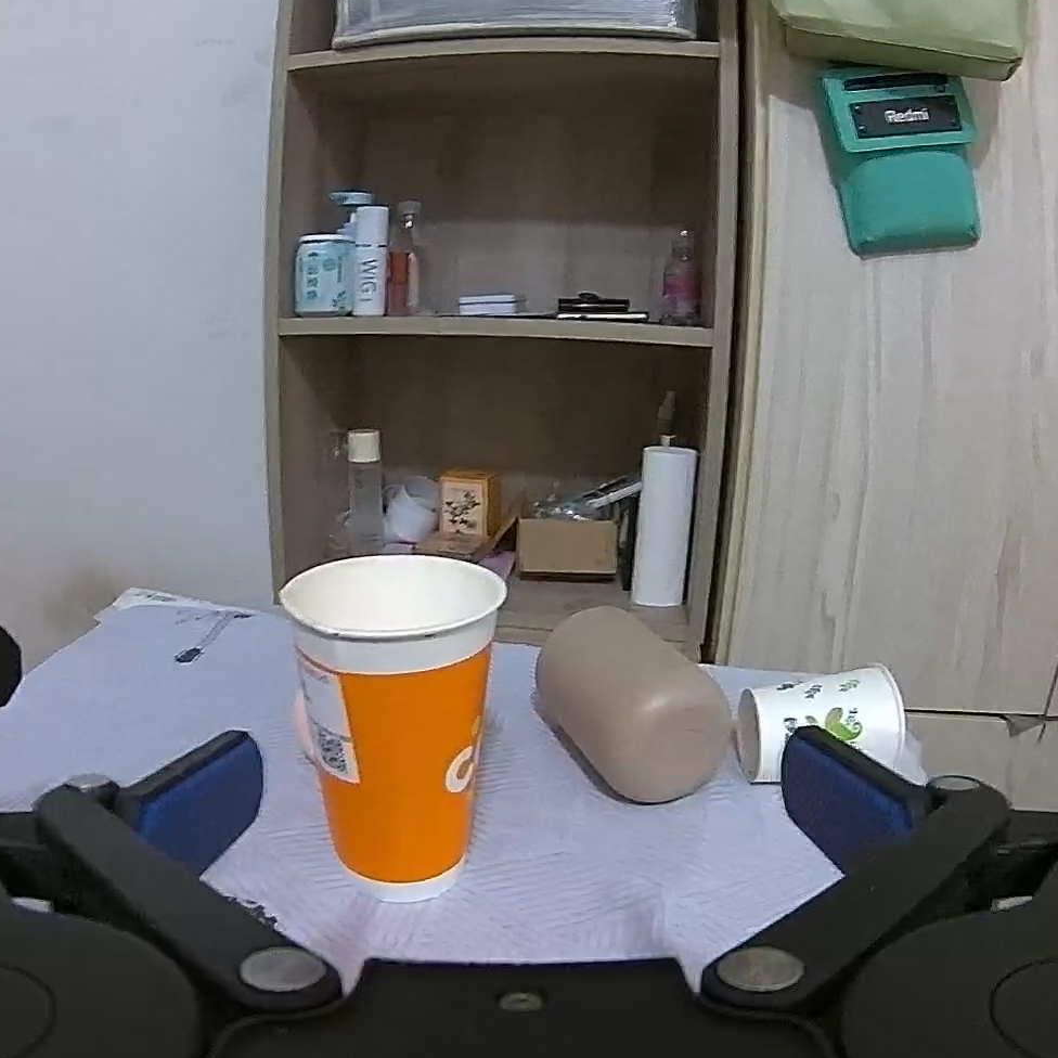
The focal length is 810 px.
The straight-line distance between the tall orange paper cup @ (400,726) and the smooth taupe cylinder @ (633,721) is 136 mm.
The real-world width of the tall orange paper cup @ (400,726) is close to 73 mm.
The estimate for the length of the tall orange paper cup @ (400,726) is 137 mm.
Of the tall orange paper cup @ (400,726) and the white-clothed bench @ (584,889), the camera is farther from the white-clothed bench.
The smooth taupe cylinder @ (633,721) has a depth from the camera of 377 mm.
